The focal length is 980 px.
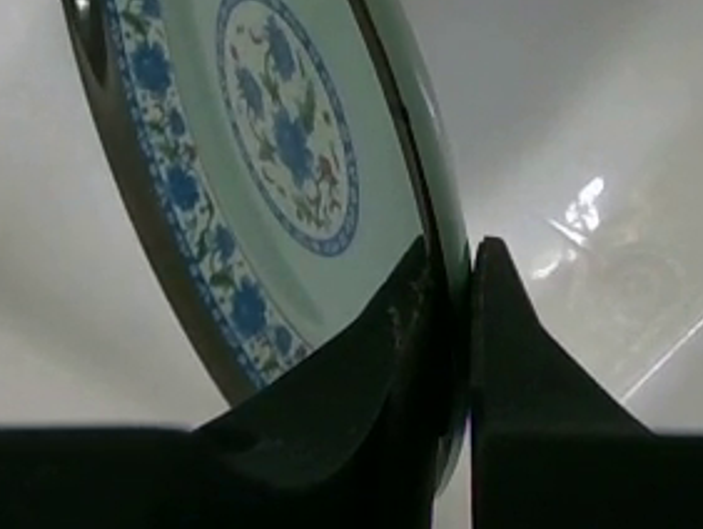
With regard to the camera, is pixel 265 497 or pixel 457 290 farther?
pixel 457 290

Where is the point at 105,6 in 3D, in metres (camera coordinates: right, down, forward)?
(-0.049, -0.052, 0.201)

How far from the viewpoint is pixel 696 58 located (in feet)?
0.710

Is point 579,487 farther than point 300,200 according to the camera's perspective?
No

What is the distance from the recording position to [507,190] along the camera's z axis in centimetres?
24.3

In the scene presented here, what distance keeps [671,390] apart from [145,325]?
145 mm

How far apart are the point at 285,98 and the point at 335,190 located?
0.019m

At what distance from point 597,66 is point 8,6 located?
140 millimetres

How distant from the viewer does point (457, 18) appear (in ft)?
0.727

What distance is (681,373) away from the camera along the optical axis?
0.862ft

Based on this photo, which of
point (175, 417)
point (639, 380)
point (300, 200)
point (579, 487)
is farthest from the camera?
point (175, 417)

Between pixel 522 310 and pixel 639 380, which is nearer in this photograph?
pixel 522 310

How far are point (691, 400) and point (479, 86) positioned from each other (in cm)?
10.9

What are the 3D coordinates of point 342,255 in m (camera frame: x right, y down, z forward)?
(-0.001, -0.002, 0.182)

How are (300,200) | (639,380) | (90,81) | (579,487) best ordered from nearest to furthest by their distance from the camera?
(579,487) < (300,200) < (90,81) < (639,380)

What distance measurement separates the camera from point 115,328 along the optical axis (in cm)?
28.4

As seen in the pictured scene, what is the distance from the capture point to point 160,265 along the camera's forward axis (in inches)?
8.61

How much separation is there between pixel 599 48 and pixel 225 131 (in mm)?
88

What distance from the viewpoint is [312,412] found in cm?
8.6

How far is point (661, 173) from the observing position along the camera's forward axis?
23.3 centimetres

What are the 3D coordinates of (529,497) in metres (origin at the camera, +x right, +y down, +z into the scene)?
(0.006, 0.008, 0.033)

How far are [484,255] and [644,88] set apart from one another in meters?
0.108

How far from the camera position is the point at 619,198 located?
23.8 centimetres
